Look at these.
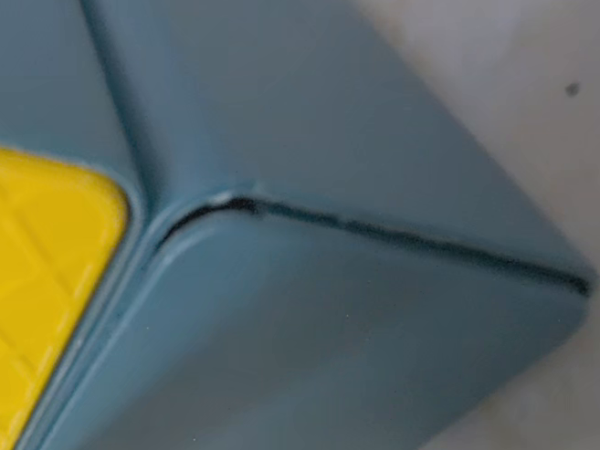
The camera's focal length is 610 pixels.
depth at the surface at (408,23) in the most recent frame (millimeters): 157
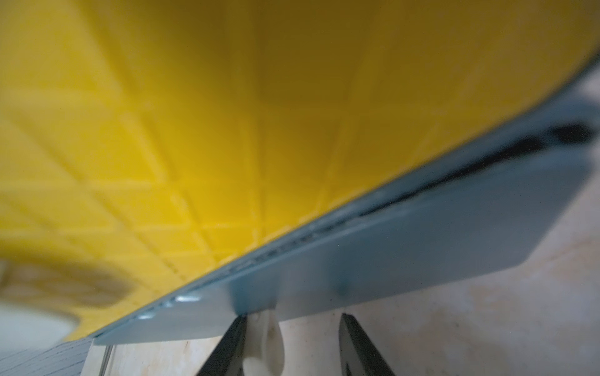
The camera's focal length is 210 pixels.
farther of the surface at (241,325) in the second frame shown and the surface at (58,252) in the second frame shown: surface at (241,325) in the second frame shown
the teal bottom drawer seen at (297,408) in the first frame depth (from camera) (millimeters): 103
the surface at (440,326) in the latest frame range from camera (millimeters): 82
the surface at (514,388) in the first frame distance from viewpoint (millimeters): 122
